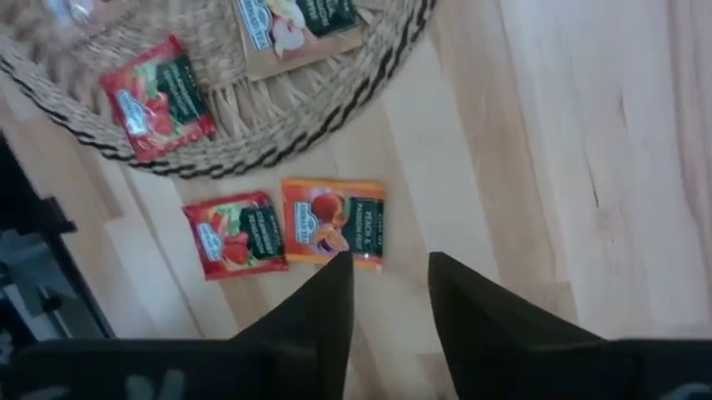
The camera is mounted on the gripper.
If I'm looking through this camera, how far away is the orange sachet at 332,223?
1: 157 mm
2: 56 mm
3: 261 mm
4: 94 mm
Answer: 3
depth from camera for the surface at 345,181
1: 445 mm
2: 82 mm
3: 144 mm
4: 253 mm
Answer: 4
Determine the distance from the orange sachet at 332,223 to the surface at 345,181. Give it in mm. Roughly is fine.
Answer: 33 mm.
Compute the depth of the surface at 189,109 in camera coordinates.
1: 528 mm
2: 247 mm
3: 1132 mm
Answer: 2
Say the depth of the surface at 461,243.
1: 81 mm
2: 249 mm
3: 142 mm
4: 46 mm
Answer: 2
